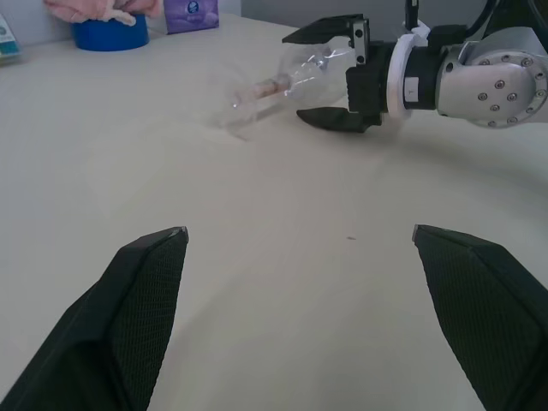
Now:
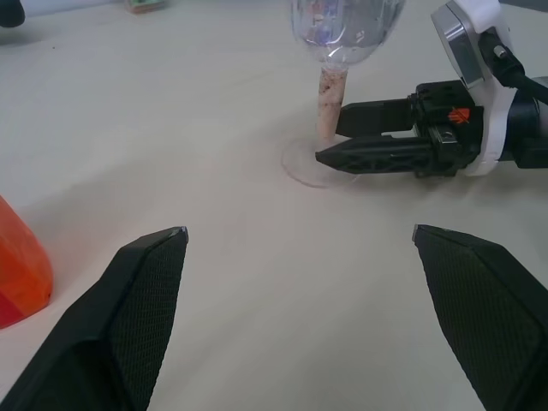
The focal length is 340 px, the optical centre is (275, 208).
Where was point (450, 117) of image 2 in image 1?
moved
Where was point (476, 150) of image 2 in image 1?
moved
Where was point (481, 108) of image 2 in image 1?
moved
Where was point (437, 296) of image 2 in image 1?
on the gripper
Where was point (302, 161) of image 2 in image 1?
hidden
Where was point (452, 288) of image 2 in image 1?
on the gripper
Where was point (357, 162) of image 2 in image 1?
moved
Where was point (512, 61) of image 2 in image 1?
moved
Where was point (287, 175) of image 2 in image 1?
hidden
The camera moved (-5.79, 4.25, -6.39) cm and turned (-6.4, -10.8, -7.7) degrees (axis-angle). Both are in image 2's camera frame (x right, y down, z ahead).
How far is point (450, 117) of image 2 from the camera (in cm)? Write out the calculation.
Match in image 1: it moved, so can't triangulate
Estimated depth ≈ 21.7 cm
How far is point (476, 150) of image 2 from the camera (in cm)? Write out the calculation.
Match in image 1: it moved, so can't triangulate
Estimated depth ≈ 21.3 cm
